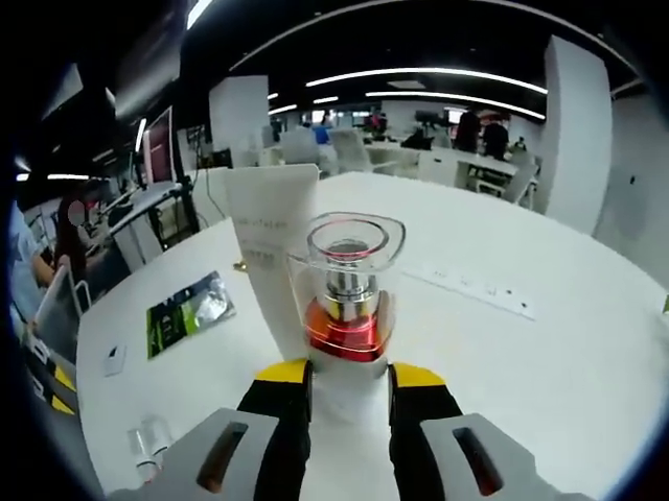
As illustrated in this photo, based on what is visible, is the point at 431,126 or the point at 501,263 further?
the point at 431,126

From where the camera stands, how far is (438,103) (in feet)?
11.607

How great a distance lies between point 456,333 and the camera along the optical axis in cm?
22.6

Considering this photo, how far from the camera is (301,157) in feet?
7.639

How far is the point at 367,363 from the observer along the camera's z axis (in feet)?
0.297

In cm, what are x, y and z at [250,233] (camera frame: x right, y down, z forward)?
(-4.9, -1.4, 10.2)

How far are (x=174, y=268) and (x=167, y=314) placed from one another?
15.5cm

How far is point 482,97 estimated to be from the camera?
2970 millimetres

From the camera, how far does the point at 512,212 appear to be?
565 mm

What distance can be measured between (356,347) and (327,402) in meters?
0.128

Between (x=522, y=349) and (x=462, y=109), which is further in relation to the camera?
(x=462, y=109)

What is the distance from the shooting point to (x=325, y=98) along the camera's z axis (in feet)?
13.355

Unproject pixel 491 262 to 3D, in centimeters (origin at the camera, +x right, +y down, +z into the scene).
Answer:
(25.8, 0.2, 34.0)

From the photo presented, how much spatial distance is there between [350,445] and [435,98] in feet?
17.321

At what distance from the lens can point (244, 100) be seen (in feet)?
10.204

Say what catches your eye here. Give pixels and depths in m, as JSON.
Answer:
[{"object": "white tube", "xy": [270, 245], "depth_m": 0.101}, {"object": "pump bottle", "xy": [346, 297], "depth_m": 0.079}, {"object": "power strip", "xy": [471, 291], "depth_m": 0.283}]

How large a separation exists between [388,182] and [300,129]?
2145 millimetres

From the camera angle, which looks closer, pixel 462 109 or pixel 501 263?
pixel 501 263
